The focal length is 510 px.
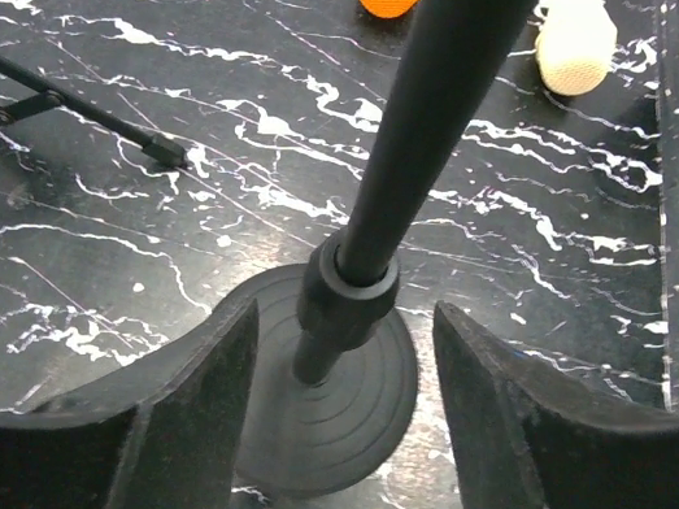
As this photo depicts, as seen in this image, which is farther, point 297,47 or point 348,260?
point 297,47

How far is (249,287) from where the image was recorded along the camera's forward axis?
267 millimetres

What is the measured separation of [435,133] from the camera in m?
0.063

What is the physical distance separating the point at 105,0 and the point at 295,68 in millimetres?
130

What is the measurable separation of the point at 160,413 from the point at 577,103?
359 mm

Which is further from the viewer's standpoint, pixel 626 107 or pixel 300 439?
pixel 626 107

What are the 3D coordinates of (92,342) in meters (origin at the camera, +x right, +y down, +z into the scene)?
(-0.118, 0.042, 0.246)

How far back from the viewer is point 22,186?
0.891 ft

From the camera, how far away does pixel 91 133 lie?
11.40 inches

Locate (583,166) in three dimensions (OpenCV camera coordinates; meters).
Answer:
(0.161, -0.058, 0.329)

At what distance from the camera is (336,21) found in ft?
1.142

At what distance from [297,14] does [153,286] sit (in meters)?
0.210

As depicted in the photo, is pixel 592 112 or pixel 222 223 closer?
pixel 222 223

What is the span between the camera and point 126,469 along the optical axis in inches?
2.54

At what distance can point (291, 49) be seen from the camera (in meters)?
0.332

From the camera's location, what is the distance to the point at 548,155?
0.328m

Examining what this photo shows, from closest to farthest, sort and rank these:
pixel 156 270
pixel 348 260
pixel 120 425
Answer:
pixel 120 425, pixel 348 260, pixel 156 270

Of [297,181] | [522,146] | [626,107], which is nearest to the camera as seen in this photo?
[297,181]

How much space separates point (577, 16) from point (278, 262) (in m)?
0.247

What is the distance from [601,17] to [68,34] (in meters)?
0.336

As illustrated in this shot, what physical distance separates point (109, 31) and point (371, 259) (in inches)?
11.77

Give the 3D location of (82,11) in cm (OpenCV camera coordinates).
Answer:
(-16.3, -15.5, 32.2)

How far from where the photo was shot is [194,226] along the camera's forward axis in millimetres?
276
